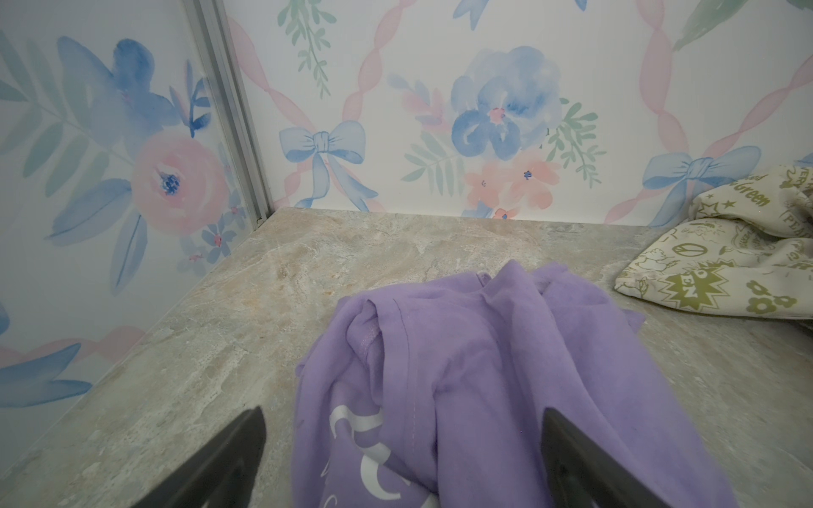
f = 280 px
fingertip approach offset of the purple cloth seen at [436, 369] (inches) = 3
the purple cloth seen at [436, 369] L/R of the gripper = right
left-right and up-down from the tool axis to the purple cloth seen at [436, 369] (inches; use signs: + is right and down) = 1, 2
